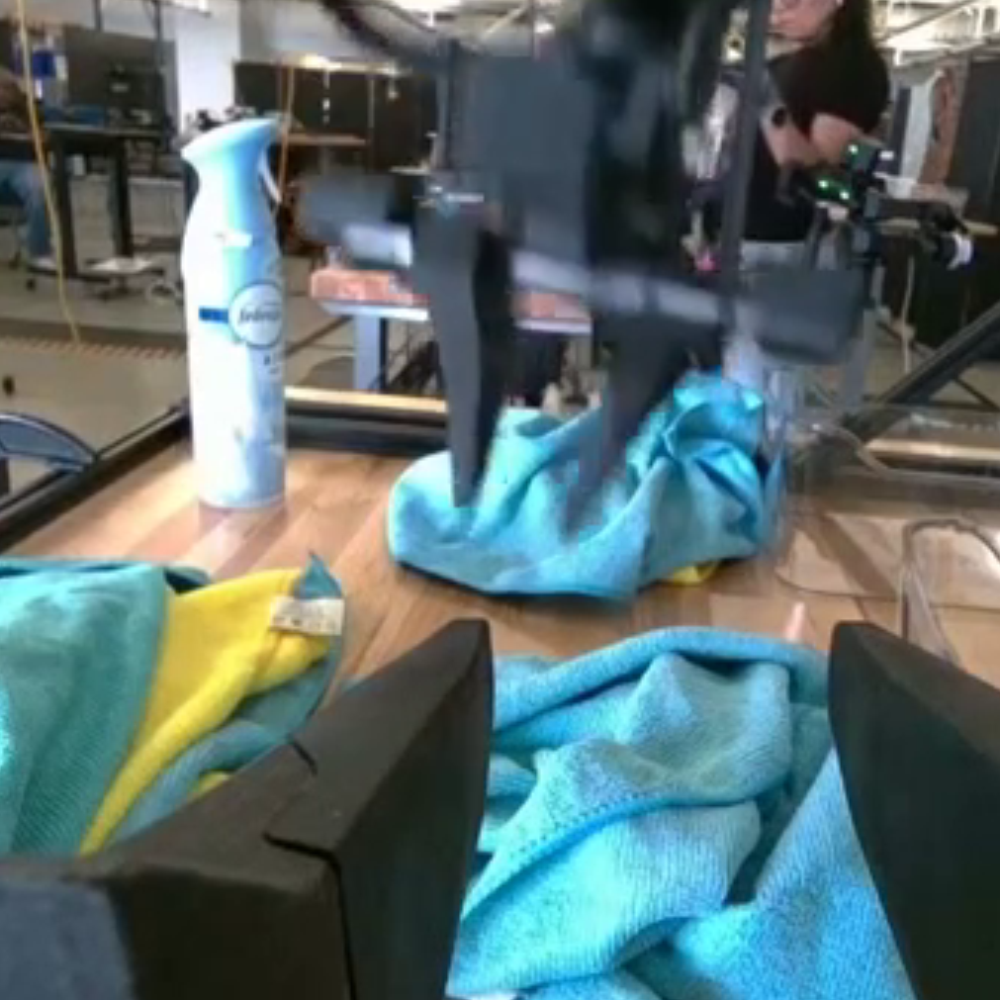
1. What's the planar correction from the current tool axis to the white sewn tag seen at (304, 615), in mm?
Left by 138 millimetres, down by 139 millimetres.
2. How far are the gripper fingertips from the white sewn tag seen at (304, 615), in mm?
352 millimetres.
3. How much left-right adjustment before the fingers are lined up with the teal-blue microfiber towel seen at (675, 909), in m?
Right by 0.013 metres.
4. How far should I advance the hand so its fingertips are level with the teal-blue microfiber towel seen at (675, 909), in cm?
10.6 centimetres.
